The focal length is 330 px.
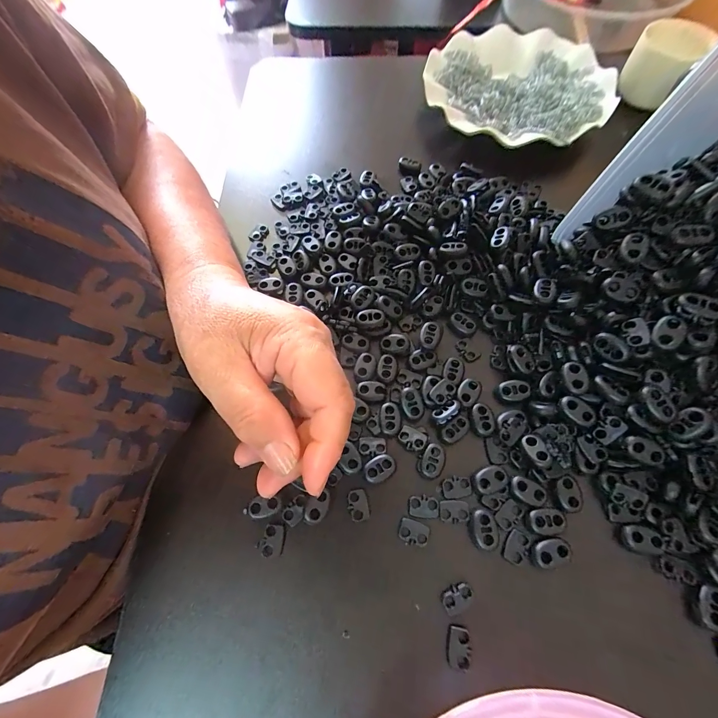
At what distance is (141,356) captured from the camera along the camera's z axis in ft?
0.632

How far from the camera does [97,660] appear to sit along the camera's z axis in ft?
2.060

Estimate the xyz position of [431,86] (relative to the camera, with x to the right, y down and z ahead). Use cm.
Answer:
(7.4, -27.8, 33.8)

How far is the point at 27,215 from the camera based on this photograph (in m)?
0.146

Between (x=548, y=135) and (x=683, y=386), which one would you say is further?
(x=548, y=135)

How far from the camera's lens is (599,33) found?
1.260 ft

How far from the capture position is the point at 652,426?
0.190m

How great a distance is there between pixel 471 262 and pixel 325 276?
11.2 cm

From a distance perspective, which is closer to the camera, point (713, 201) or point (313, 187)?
point (713, 201)

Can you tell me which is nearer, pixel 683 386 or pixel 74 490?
pixel 74 490

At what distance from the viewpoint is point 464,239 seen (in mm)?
253

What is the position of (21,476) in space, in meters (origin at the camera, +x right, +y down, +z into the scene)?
(-0.152, 0.053, 0.149)

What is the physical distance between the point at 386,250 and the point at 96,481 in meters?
0.234

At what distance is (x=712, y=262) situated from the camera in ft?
0.615

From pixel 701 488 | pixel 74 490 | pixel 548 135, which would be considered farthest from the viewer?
pixel 548 135

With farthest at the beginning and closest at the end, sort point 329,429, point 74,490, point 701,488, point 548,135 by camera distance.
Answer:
point 548,135, point 701,488, point 74,490, point 329,429

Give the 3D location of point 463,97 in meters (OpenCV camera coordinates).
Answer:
(0.103, -0.258, 0.327)

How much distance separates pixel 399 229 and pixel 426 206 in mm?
31

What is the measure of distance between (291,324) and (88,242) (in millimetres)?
115

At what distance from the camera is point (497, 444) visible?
21.1cm

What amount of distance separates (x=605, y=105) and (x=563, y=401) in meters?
0.321

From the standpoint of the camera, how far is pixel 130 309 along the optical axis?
183mm

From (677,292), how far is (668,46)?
33.6cm
